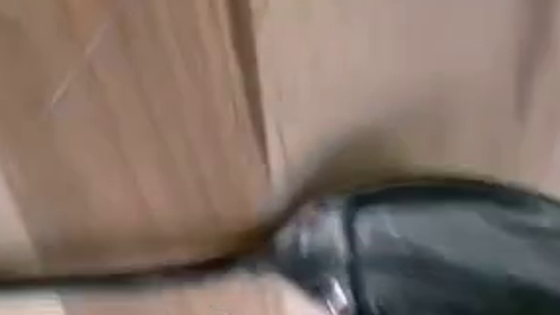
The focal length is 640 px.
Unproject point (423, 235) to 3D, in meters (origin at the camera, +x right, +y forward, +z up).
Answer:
(0.022, 0.105, -0.013)

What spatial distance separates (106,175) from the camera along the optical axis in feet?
0.329

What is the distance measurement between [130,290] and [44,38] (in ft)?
0.168

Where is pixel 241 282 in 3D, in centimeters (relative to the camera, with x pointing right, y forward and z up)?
(-0.7, 11.6, -2.3)

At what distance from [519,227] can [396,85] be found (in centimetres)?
3.2

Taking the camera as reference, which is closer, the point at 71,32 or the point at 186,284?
the point at 71,32

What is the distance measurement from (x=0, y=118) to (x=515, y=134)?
3.00 inches

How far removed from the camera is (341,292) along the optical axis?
0.111 metres

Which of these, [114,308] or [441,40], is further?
[114,308]

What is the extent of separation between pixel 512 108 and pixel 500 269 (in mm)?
28

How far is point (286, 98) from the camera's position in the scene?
0.094m

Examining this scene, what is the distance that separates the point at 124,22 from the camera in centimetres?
8.6

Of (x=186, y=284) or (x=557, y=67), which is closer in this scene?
(x=557, y=67)

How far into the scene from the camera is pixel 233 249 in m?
0.111

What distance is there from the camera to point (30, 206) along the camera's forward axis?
0.341 feet

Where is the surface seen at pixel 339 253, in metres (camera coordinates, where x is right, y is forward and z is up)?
(0.010, 0.107, -0.016)

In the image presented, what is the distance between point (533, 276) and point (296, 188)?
4.2cm

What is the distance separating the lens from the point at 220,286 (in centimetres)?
11.7

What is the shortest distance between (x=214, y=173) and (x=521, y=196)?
0.153 ft

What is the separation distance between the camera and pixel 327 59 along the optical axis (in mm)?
91

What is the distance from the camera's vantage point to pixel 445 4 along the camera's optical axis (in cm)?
8.7
